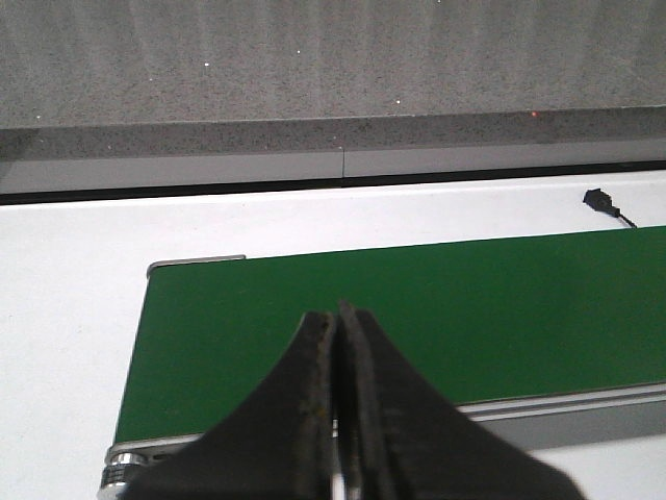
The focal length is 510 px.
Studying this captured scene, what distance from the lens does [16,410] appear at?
15.41 inches

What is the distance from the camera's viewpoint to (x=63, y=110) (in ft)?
1.833

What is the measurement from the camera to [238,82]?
0.612 m

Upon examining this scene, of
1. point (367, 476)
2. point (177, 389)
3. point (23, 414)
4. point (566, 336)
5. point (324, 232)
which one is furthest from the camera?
point (324, 232)

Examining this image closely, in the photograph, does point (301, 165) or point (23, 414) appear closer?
point (23, 414)

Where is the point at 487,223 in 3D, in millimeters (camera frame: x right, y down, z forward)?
(170, -4, 567)

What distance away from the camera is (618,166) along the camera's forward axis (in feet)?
2.141

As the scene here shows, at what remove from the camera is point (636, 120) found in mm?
602

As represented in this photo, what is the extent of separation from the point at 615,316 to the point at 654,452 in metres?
0.100

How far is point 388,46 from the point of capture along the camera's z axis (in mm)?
580

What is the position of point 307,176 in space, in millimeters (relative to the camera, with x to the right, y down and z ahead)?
(-32, -61, 615)

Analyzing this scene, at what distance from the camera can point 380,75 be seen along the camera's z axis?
24.11 inches

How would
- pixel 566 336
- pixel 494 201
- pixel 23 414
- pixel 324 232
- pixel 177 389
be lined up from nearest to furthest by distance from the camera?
pixel 177 389 < pixel 566 336 < pixel 23 414 < pixel 324 232 < pixel 494 201

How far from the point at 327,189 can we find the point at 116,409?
0.331 meters

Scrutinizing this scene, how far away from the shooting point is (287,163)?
59.5 centimetres

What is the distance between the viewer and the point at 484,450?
0.065 meters

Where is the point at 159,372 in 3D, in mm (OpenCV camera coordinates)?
(-116, 97, 341)

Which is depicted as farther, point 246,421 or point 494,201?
point 494,201

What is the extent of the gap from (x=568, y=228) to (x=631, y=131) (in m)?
0.161

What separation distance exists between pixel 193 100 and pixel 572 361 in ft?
1.508

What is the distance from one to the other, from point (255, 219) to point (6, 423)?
0.289m

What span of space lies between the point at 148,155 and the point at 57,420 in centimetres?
29.0

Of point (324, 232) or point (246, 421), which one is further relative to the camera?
point (324, 232)
